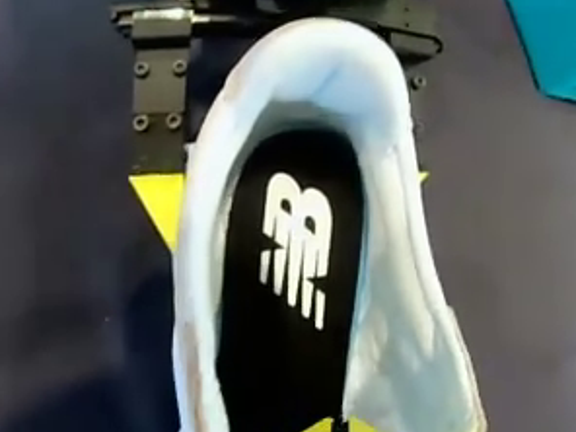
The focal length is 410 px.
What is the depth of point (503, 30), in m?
0.258
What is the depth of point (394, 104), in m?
0.108
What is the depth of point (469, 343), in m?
0.231
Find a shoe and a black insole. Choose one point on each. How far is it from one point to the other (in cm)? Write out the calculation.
Shoe: at (312, 316), depth ≈ 15.9 cm
Black insole: at (296, 215), depth ≈ 15.8 cm
Gap across the image ≈ 4.0 cm
Depth gap = 15.9 - 15.8 = 0.1 cm
Straight-line distance = √(gap across the image² + depth gap²) = √(4.0² + 0.1²) = 4.0 cm
